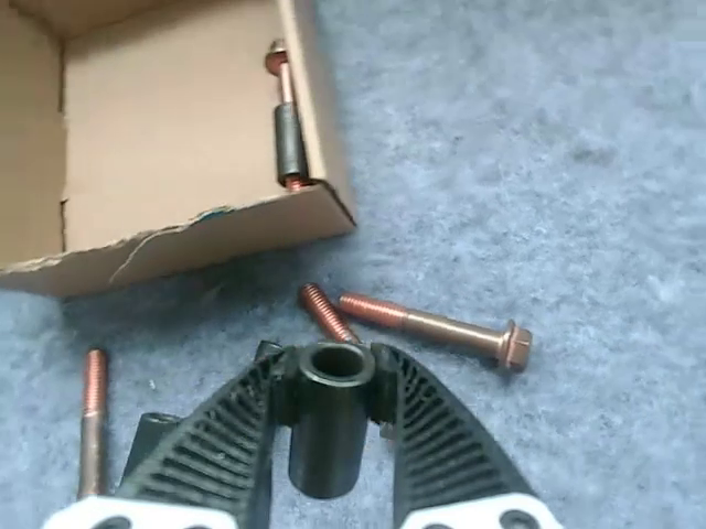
Say the depth of the black sleeve at (327,424). (Unit: centimeters)
11 centimeters
What's the z-distance of the point at (200,247) from the camera (centimeters)?
20 centimeters
So how far away from us is the point at (267,179) in this picture (centimeters)?
23 centimeters
Is the point at (495,189) in front of the point at (15,73), as seen from the camera?
yes
The point at (414,407) closer than 20 centimeters to the lens?
yes
Please report the distance between the lens and the point at (327,514). (Unit: centimeters)
19 centimeters
